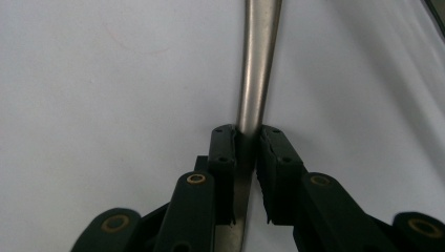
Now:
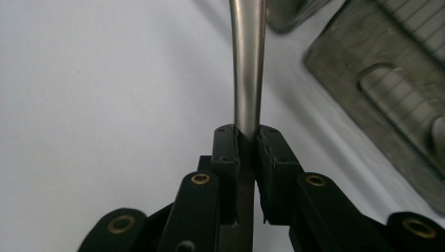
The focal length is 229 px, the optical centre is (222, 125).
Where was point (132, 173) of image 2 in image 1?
[114, 138]
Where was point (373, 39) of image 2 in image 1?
out of view
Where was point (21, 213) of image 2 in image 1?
out of view
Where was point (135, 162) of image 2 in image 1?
[117, 122]
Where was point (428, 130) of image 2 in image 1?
out of view
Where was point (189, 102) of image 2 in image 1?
[198, 27]
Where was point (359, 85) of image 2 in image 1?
out of view
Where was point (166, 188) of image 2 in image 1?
[164, 160]
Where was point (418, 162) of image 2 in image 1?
out of view
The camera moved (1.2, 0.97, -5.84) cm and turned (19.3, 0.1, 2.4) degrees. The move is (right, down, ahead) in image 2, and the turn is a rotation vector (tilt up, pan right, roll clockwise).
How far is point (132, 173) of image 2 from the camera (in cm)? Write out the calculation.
Same point in image 1: (114, 138)
Lens distortion: small
Corrected for the turn = (114, 138) rotated by (-19.3, -0.1, -2.4) degrees = (107, 225)
Parallax in y = 225 − 173 = 52 px
Pixels from centre = 225 − 125 = 100 px
Depth = (focal length × move down − pixels from centre × move ahead) ÷ parallax = (229 × 0.97 − 100 × (-5.84)) ÷ 52 = (222.13 − (-584)) ÷ 52 = 806.13 ÷ 52 = 15.5 cm
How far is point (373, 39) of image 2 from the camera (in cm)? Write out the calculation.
Same point in image 1: out of view, so can't triangulate
Depth by eye ≈ 10.2 cm
